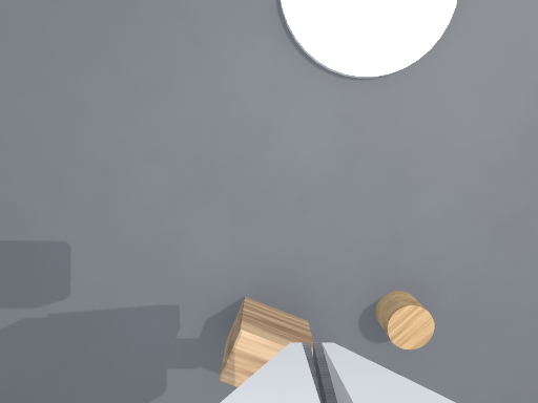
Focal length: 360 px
- Figure out whether the cylinder seen at 405,320 lies left or right of the hand. Answer in JSON.
- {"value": "right"}
- Determine the left-right offset of the block seen at 259,339 from the fingertips. Measure in m. Answer in JSON. Count left as positive.
- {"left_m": 0.016}
- Is the fingertip distance to point 6,0 shorter than 0.3 m? Answer in JSON.
- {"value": true}
- tcp to the cylinder seen at 405,320 along the approach axis, how far
Measure in m. Answer in JSON.
- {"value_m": 0.095}
- Left of the end effector or right of it, where's point 370,78? Answer in JSON.
- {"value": "right"}
- In image terms, is point 186,271 left of the end effector? Answer in JSON.
- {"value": true}
